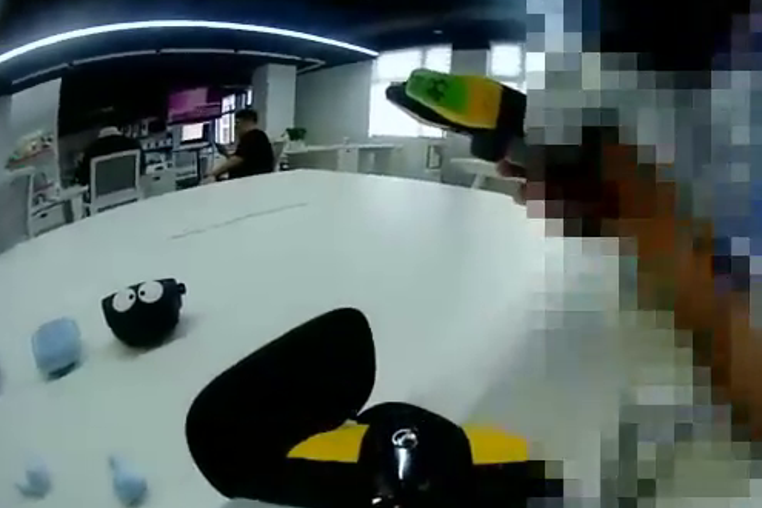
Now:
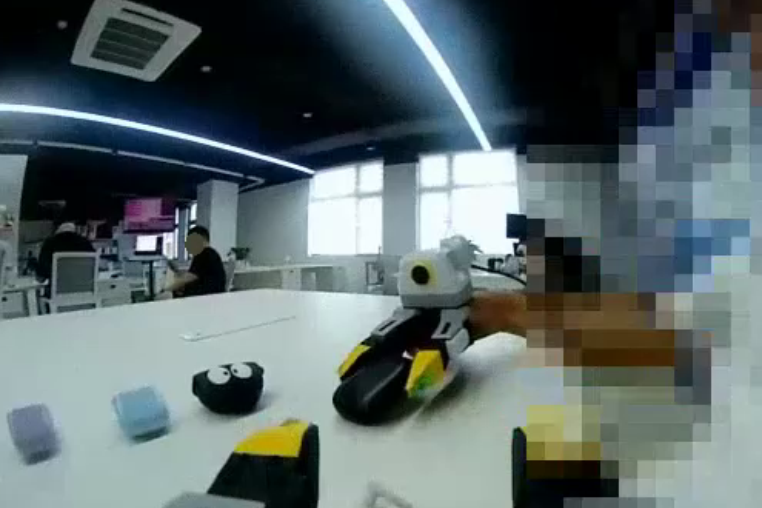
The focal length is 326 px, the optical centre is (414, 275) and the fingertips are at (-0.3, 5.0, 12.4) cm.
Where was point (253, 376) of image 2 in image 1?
[164, 297]
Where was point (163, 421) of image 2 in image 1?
[73, 355]
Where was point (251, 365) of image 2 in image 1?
[166, 283]
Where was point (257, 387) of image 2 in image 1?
[174, 310]
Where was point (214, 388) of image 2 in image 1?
[117, 316]
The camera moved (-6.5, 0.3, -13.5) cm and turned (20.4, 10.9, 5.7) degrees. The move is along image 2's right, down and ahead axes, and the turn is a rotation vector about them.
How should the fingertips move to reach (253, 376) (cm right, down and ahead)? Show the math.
Same point in image 1: (164, 297)
Lens distortion: too large to triangulate
Depth by eye: about 26.7 cm
Right of the camera: about -15.0 cm
Down from the camera: about 9.4 cm
Offset = (right, down, depth) - fingertips = (-15.0, 9.4, 26.7) - (-0.3, 5.0, 12.4) = (-14.7, 4.4, 14.3) cm
Between the fingers? no
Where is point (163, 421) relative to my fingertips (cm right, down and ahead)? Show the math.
Same point in image 1: (73, 355)
Lens distortion: too large to triangulate
Depth by eye: about 18.7 cm
Right of the camera: about -20.5 cm
Down from the camera: about 11.9 cm
Offset = (right, down, depth) - fingertips = (-20.5, 11.9, 18.7) - (-0.3, 5.0, 12.4) = (-20.2, 6.9, 6.3) cm
Between the fingers? no
